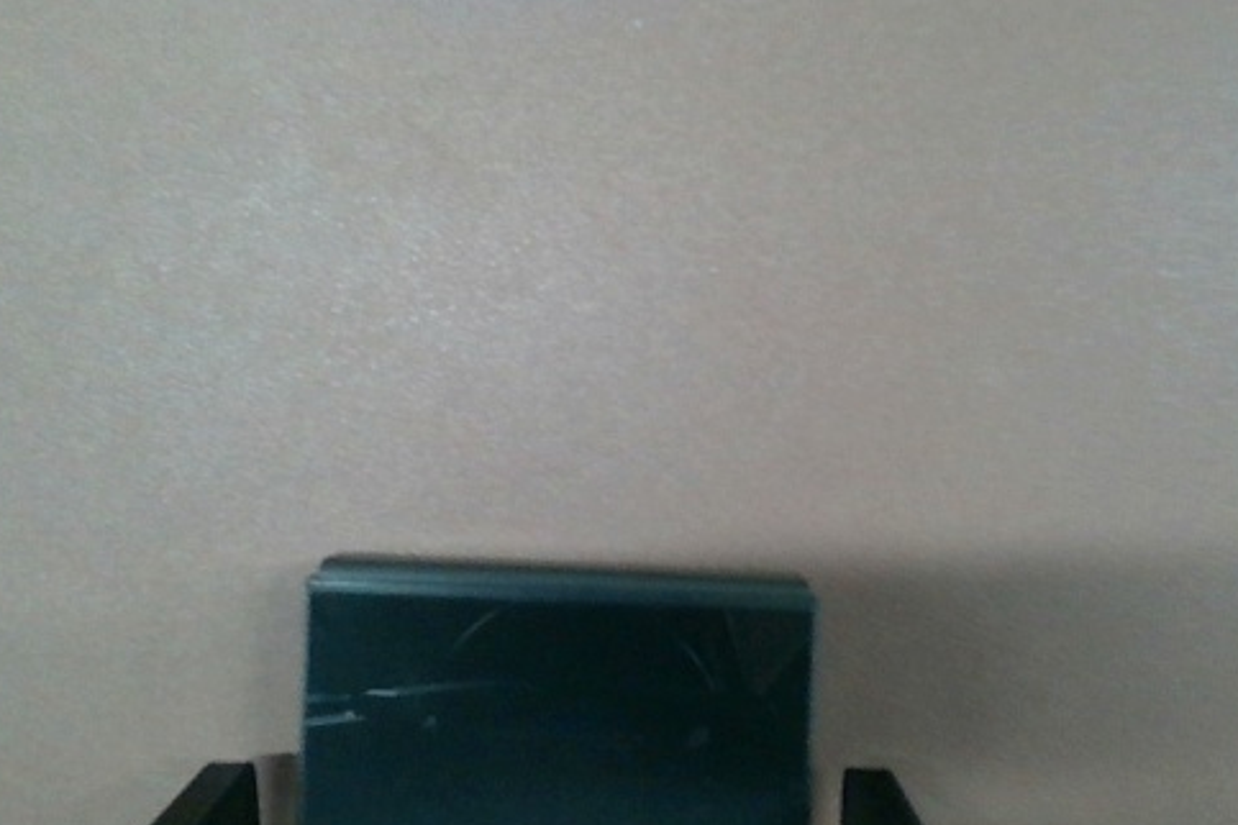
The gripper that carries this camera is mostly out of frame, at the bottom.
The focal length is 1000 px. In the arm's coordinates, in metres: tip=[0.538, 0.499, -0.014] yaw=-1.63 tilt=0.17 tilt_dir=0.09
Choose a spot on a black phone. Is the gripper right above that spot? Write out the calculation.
Black phone: at (557, 759)
Where the gripper would land: (558, 792)
Error right in the picture ≈ 0.002 m
Error up in the picture ≈ 0.012 m
Picture right, in the arm's axes = (cos(yaw), sin(yaw)) = (cos(-1.63), sin(-1.63)) = (-0.059, -0.998)
Picture up, in the arm's axes = (-sin(yaw), cos(yaw)) = (0.998, -0.059)
Move = error right × picture right + error up × picture up = 0.002 × (-0.059, -0.998) + 0.012 × (0.998, -0.059) = (0.012, -0.003) m
Goal = tip + move = (0.538, 0.499) + (0.012, -0.003) = (0.550, 0.496) m
Distance to move = √(0.012² + (-0.003)²) = 0.012 m
Lined up (within 0.02 m)? 0.012 < 0.02, so yes
